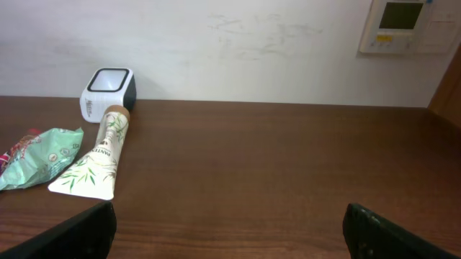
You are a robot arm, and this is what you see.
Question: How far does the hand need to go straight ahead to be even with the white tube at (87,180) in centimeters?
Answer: 18 cm.

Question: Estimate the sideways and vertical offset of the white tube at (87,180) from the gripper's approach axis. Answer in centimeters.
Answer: Left by 19 cm / down by 12 cm.

